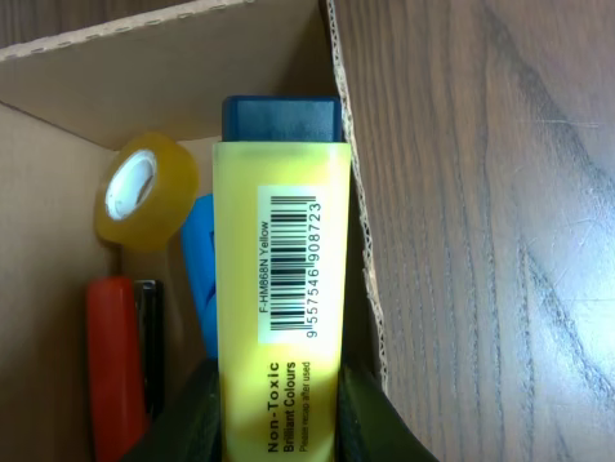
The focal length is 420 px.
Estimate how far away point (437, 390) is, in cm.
18.8
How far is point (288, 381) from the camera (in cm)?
8.1
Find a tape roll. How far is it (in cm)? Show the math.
Position in the image: (146, 195)
Opposite edges: (119, 243), (176, 143)
Size in the image = sqrt((176 - 119)^2 + (243 - 143)^2) = 115 px
Actual size: about 5.5 cm
Depth = focal length * actual size / size in the image = 420 * 5.5 / 115 = 20.1 cm
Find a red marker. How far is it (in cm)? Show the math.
Position in the image: (115, 365)
Opposite edges: (89, 373), (140, 367)
Size in the image = sqrt((140 - 89)^2 + (373 - 367)^2) = 51 px
Actual size: about 2.2 cm
Depth = focal length * actual size / size in the image = 420 * 2.2 / 51 = 18.1 cm
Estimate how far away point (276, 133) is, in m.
0.077
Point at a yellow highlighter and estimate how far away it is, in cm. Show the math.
Position in the image: (281, 154)
Opposite edges: (217, 280), (343, 280)
Size in the image = 343 - 217 = 126 px
Actual size: about 2.4 cm
Depth = focal length * actual size / size in the image = 420 * 2.4 / 126 = 8.0 cm
